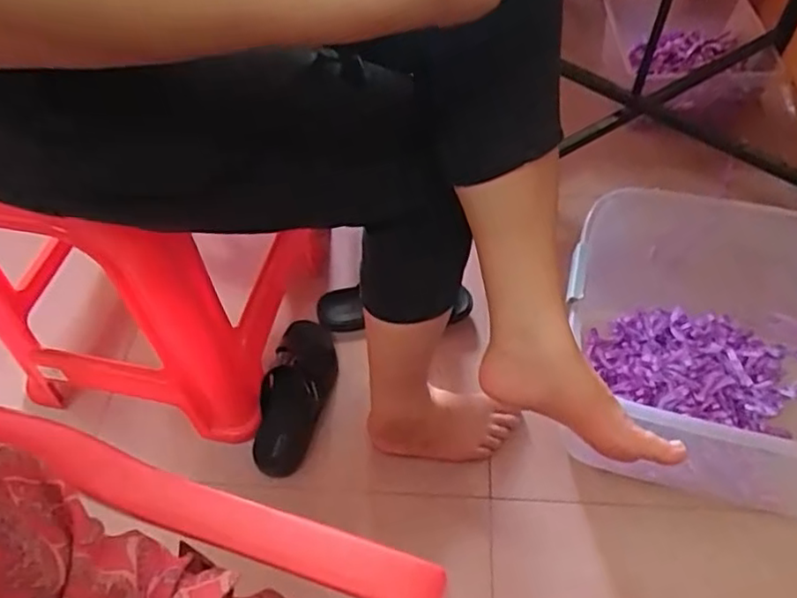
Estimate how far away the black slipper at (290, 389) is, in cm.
95.2
